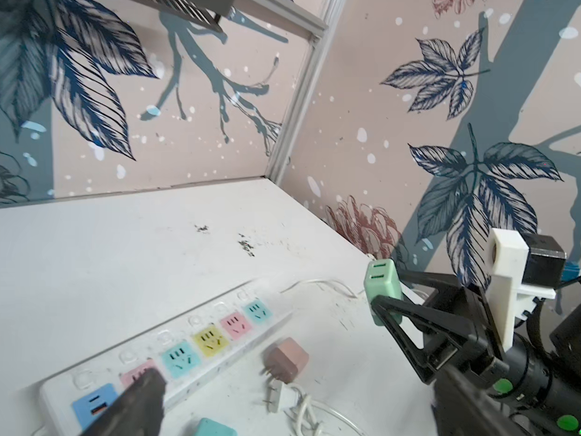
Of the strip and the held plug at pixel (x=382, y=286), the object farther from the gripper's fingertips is the strip.
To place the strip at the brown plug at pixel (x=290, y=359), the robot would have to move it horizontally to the right in the image.
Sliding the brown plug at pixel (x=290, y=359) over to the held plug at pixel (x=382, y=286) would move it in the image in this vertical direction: up.
